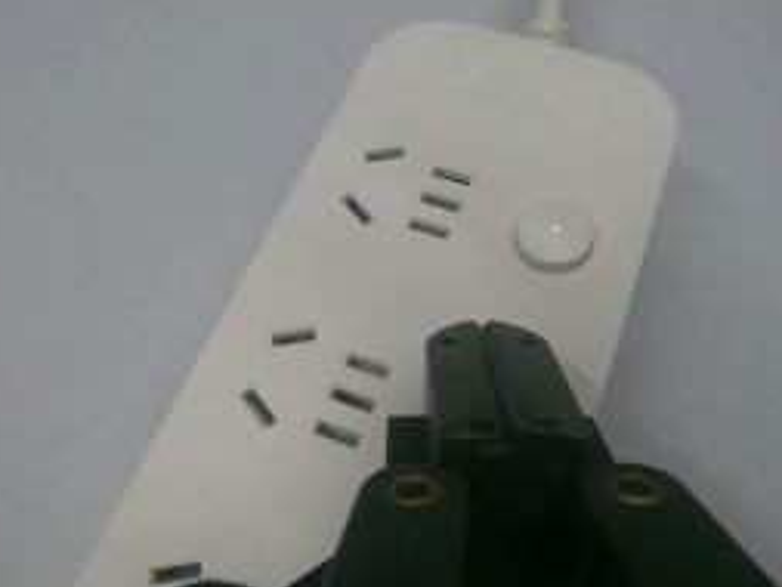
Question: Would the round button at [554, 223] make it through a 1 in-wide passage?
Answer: yes

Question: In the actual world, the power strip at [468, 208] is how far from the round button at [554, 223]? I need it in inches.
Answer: Around 0.6 in, point to point.

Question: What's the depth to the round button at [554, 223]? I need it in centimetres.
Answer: Close to 12.3 cm.

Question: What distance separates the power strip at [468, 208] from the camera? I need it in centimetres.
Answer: Somewhere near 12.7 cm.

